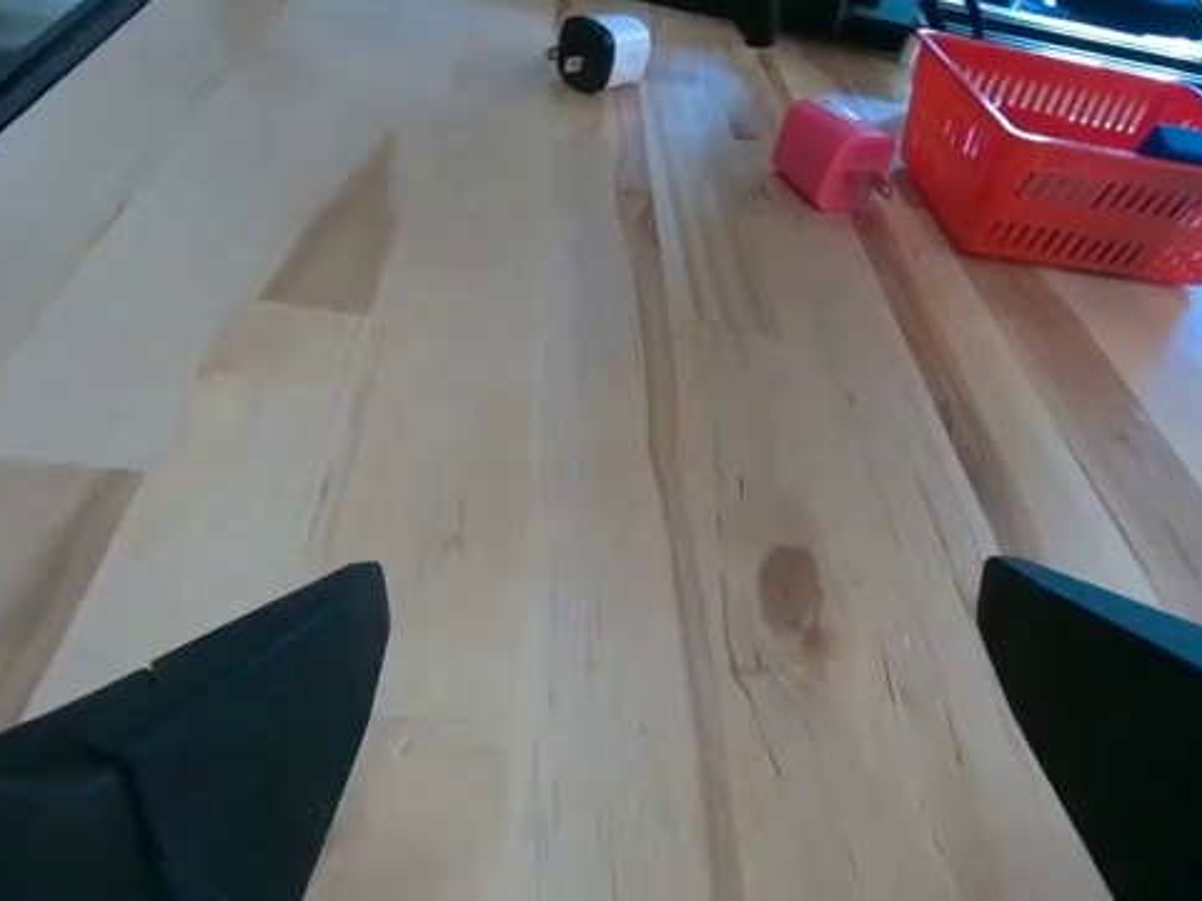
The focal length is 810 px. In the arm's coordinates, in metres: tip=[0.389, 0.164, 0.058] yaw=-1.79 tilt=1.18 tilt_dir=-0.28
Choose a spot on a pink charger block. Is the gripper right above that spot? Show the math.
Pink charger block: pixel (835, 153)
Going straight down, the gripper lands at: (635, 806)
Gap right in the image ≈ 0.080 m
Gap up in the image ≈ 0.260 m
Image right, in the arm's axes = (cos(yaw), sin(yaw)) = (cos(-1.79), sin(-1.79)) = (-0.217, -0.976)
Image up, in the arm's axes = (-sin(yaw), cos(yaw)) = (0.976, -0.217)
Move = gap right * image right + gap up * image up = 0.080 * (-0.217, -0.976) + 0.260 * (0.976, -0.217) = (0.236, -0.135) m
Target = tip + move = (0.389, 0.164) + (0.236, -0.135) = (0.625, 0.029) m
Length of the move = sqrt(0.236^2 + (-0.135)^2) = 0.272 m
Lined up (within 0.02 m)? 0.272 >= 0.02, so no
